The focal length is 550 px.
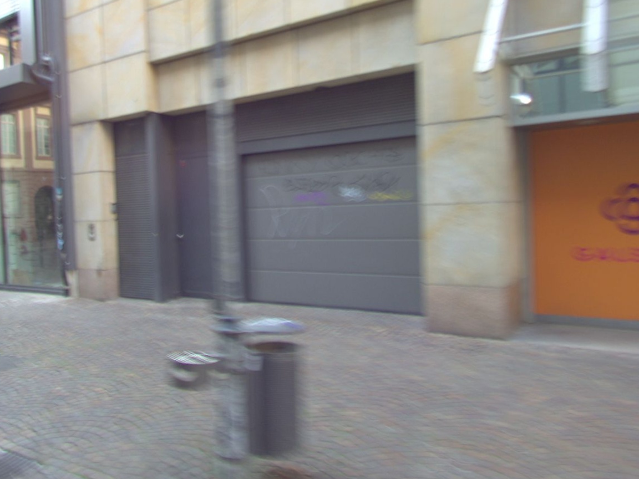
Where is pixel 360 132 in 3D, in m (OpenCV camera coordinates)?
(0.53, -1.39, 7.56)

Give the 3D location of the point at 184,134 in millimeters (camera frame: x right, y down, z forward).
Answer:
(-2272, -1713, 9082)

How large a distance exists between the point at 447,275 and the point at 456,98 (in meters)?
1.91

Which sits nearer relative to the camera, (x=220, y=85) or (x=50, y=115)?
(x=220, y=85)

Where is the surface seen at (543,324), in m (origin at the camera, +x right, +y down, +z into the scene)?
(2.61, 0.98, 7.10)

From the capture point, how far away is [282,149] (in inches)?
323

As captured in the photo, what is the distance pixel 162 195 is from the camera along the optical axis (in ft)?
29.3

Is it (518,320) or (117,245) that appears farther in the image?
(117,245)

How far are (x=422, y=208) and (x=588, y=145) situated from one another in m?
1.93

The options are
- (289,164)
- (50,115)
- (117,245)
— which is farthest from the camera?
(50,115)

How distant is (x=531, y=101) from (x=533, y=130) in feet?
2.41

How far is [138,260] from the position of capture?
9.27 metres

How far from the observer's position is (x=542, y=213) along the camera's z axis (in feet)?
23.2

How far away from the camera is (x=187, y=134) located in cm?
907

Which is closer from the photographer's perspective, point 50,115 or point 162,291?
point 162,291

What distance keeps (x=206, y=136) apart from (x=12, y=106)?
476 cm

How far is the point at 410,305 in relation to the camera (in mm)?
7574

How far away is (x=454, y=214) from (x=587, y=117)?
1820mm

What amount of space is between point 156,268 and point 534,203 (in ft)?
18.3

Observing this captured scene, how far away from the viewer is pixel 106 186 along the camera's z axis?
928cm

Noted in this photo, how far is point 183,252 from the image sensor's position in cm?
921

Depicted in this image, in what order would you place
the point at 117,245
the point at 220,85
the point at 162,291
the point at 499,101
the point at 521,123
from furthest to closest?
the point at 117,245 > the point at 162,291 > the point at 521,123 > the point at 499,101 > the point at 220,85

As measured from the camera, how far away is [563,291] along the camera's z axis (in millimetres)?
7023
